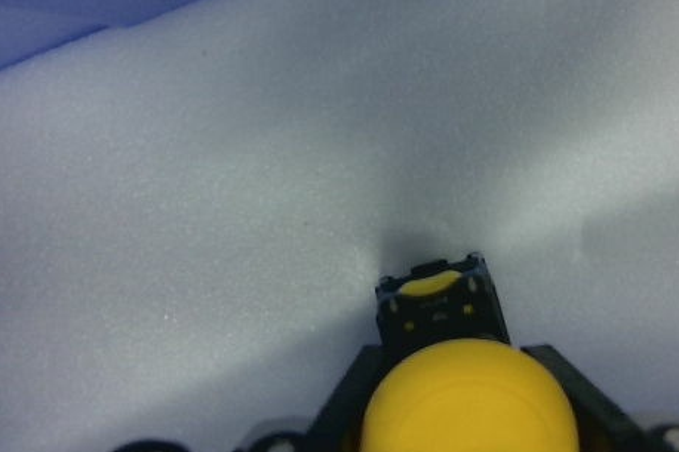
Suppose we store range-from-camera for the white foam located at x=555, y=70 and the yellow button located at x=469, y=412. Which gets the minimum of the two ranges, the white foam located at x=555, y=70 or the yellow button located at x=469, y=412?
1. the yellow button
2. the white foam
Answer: 1.
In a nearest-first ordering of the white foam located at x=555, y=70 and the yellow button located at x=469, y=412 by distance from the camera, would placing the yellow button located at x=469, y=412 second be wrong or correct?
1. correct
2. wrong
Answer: 2.
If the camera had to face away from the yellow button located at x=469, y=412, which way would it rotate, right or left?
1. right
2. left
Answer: 2.
